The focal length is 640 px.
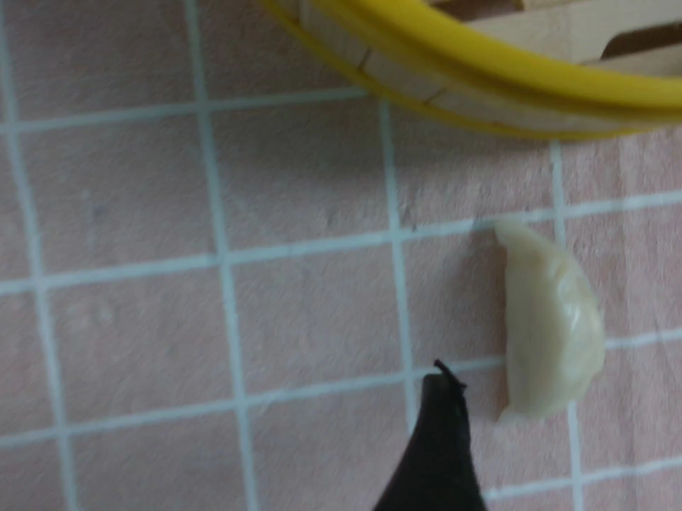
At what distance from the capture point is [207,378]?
0.19 meters

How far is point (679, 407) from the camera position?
0.20 meters

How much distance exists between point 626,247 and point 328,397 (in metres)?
0.10

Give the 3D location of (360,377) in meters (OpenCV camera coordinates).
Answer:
(0.006, 0.036, 0.190)

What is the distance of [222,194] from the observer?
0.598 feet

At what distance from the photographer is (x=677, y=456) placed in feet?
0.66

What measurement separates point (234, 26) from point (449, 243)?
0.09 m

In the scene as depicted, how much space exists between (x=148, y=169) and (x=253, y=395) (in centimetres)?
7.0

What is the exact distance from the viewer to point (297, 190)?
0.18m

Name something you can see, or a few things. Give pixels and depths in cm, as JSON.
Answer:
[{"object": "dumpling", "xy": [552, 319], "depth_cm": 18.4}]

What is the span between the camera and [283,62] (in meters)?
0.18

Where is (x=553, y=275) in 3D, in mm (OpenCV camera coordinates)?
(62, 6, 182)

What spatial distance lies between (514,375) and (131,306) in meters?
0.11

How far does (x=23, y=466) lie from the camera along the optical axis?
0.603 feet

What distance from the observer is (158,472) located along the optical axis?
18.7 cm
